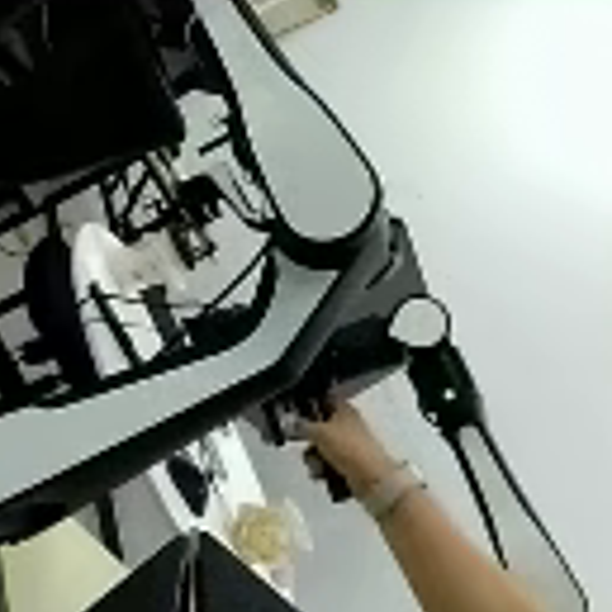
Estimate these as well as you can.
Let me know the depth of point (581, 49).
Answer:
Roughly 455 centimetres.
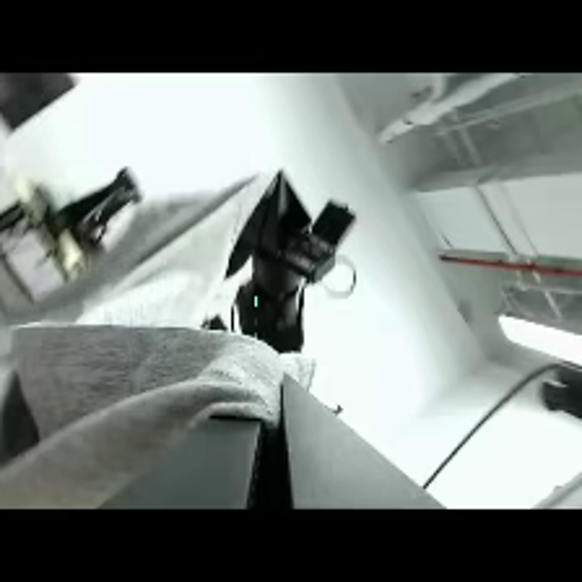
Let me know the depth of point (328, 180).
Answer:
Roughly 508 centimetres.
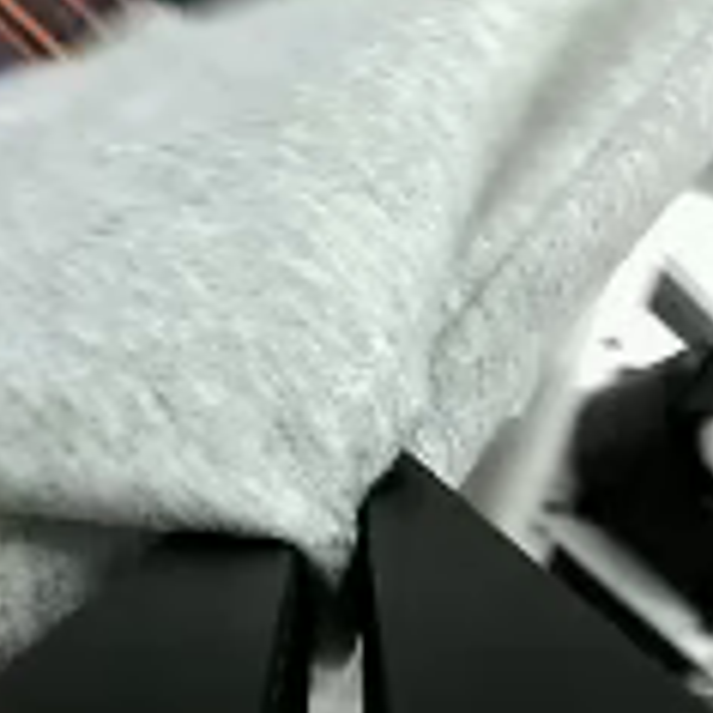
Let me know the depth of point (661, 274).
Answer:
Roughly 90 centimetres.
